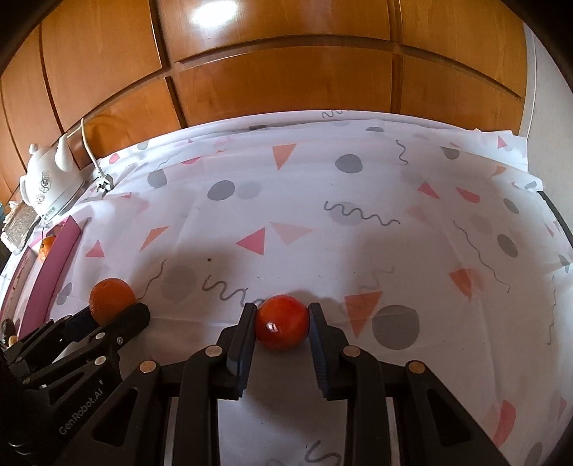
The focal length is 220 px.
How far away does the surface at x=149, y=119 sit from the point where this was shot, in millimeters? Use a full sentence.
The surface at x=149, y=119 is at a depth of 316 mm.
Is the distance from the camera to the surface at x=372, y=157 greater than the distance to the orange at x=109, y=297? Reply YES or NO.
YES.
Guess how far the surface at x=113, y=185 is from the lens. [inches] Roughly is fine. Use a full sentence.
The distance between the lens and the surface at x=113, y=185 is 12 in.
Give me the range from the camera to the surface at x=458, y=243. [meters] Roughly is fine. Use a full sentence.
In camera coordinates, the surface at x=458, y=243 has a depth of 0.14 m.
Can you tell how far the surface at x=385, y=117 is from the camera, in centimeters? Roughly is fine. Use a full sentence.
Measured from the camera, the surface at x=385, y=117 is 29 cm away.
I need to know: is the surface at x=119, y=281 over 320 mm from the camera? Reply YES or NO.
NO.
